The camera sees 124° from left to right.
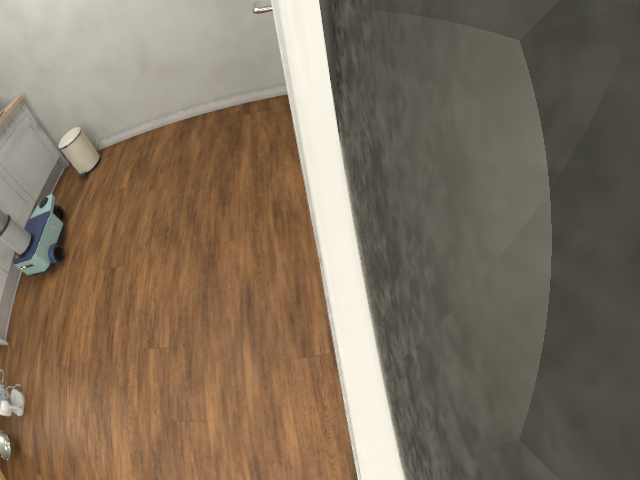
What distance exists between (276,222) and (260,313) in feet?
1.552

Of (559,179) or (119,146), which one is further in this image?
(119,146)

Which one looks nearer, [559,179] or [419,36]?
[559,179]

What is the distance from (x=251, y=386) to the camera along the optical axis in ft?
3.441

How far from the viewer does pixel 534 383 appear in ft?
0.386

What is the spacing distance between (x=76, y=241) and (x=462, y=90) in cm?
226.2

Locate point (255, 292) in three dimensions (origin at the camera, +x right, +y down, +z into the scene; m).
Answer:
(-0.285, 0.232, 1.269)

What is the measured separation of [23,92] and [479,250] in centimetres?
315.6

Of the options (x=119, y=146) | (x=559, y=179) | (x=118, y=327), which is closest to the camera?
(x=559, y=179)

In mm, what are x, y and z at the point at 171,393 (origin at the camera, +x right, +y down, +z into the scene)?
(-638, 659, 1037)

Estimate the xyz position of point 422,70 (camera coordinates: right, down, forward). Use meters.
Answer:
(0.080, -0.132, 0.193)

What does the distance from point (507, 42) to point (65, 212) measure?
8.808ft

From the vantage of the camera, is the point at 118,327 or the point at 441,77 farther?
the point at 118,327

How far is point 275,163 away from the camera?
169.8cm

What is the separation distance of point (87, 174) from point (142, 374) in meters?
1.877

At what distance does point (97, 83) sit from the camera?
5.324 ft

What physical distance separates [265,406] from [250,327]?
0.339 meters

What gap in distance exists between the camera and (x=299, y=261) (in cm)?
133.4

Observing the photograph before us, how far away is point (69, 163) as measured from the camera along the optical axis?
6.954 ft

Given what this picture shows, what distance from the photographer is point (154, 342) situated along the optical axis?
1.166 meters

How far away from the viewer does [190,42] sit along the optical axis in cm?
161.2

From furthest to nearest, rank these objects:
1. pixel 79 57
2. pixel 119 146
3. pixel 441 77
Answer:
pixel 119 146 → pixel 79 57 → pixel 441 77

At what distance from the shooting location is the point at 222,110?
6.945 ft
